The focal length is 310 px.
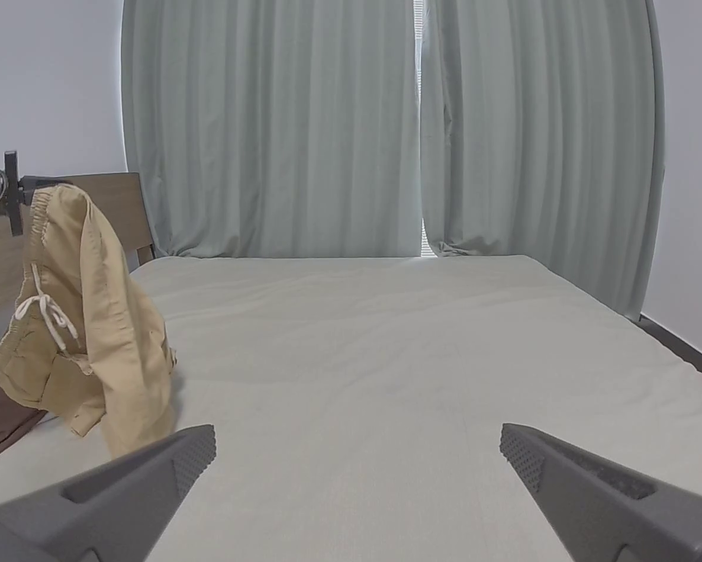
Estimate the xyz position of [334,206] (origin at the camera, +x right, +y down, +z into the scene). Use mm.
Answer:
(-80, -351, 1424)

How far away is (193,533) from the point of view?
0.280 meters

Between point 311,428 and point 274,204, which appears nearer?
point 311,428

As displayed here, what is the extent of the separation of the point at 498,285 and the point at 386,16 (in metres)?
1.259

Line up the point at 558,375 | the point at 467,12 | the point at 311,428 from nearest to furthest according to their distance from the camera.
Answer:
the point at 311,428 → the point at 558,375 → the point at 467,12

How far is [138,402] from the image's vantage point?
1.126 ft

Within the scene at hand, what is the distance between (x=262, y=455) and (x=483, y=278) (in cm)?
99.0

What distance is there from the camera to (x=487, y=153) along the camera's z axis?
124.9cm

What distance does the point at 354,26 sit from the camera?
1.122m

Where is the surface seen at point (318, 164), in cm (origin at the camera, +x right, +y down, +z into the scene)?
(-15.2, -53.4, 135.3)

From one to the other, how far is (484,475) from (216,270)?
1.260 m

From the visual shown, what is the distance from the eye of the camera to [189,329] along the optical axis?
2.535 ft

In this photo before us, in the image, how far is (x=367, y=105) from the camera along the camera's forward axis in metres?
1.245

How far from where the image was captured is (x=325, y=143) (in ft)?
4.323

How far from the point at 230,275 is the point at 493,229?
1.218 meters

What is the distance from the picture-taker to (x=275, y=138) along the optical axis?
51.57 inches

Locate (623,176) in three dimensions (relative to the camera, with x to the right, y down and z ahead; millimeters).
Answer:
(1387, -528, 1183)

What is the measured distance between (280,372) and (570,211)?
1489 millimetres

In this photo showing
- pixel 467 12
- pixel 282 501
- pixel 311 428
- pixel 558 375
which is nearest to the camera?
pixel 282 501

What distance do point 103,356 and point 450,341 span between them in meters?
0.666

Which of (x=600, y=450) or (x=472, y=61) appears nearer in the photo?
(x=600, y=450)

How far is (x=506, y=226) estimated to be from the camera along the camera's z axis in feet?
4.528
